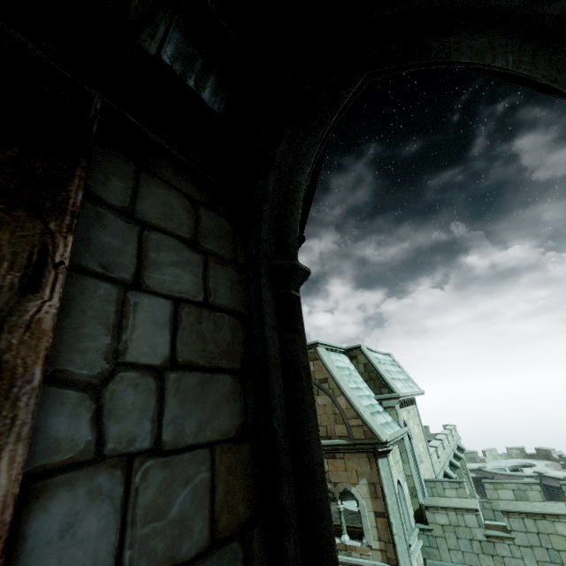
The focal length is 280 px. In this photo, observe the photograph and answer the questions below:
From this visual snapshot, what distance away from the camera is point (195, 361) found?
1.23 meters

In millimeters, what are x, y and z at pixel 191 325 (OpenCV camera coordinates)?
(-413, 190, 1277)

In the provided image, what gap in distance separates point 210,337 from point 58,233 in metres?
0.72

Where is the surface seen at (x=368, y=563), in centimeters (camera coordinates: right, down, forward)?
(325, 1070, 1079)

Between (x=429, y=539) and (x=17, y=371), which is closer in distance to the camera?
(x=17, y=371)

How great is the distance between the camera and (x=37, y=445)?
74cm

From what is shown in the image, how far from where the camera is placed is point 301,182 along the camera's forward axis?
202 cm

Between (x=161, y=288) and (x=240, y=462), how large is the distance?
2.77 feet

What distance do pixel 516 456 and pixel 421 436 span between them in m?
38.5

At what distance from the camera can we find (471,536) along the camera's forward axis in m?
11.1

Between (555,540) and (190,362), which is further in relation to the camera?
(555,540)

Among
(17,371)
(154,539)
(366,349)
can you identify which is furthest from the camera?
(366,349)

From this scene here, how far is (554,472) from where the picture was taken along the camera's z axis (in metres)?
33.8

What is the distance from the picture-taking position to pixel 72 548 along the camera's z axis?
2.41 ft

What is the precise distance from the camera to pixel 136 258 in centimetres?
116

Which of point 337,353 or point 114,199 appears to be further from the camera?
point 337,353

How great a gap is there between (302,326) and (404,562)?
1374 cm

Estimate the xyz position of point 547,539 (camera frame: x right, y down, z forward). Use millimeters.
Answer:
(9389, 9075, 10031)

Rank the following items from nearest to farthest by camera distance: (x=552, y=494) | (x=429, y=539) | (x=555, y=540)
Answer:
(x=555, y=540)
(x=429, y=539)
(x=552, y=494)

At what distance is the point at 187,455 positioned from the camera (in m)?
1.07

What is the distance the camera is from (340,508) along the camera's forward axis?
1198 centimetres

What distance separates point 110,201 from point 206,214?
0.54 meters

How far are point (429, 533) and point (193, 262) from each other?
16312mm
